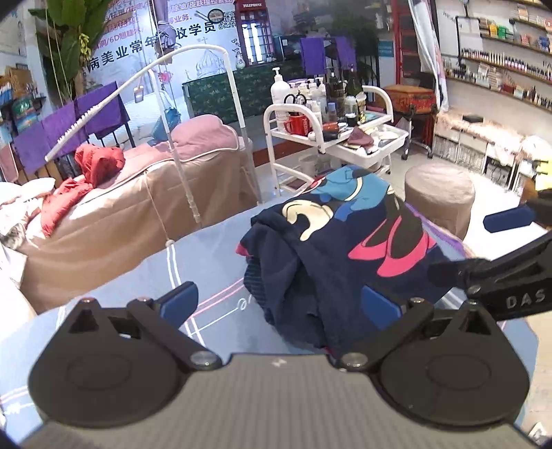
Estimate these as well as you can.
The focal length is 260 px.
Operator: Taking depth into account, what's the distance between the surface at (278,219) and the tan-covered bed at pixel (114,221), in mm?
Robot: ~977 mm.
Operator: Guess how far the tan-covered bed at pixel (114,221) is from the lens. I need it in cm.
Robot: ~98.8 cm.
